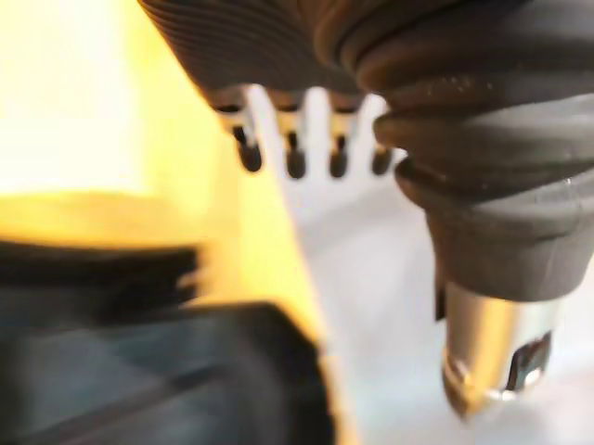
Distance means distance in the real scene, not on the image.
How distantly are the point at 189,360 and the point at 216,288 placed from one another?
63 millimetres

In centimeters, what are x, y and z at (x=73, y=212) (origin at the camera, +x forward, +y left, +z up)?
(12.2, 10.1, 0.8)

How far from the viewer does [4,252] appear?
0.285ft

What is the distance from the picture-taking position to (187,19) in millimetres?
71

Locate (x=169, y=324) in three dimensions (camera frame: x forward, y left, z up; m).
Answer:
(0.114, 0.055, -0.038)

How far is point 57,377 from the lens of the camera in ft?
0.263

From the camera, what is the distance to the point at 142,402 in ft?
0.320

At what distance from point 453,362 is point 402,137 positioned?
0.080m

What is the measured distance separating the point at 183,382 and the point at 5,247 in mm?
77

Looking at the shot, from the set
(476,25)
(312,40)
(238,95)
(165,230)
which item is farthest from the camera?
(165,230)

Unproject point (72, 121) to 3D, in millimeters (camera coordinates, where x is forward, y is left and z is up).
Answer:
(138, 115, 54)

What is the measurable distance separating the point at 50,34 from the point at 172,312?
159mm

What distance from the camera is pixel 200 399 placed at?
4.68 inches

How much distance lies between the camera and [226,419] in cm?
12.7

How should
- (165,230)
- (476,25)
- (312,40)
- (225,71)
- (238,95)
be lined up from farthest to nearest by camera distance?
(165,230) > (238,95) > (225,71) > (312,40) > (476,25)

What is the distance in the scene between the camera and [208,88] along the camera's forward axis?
0.319 ft

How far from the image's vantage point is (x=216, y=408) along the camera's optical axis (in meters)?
0.124

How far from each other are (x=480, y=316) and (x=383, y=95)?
60mm

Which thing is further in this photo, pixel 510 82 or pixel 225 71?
pixel 225 71

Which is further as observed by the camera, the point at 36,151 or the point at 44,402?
the point at 36,151

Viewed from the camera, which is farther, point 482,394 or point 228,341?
point 228,341

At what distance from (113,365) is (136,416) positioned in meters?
0.019

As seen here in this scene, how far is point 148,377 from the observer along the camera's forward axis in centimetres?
10.2
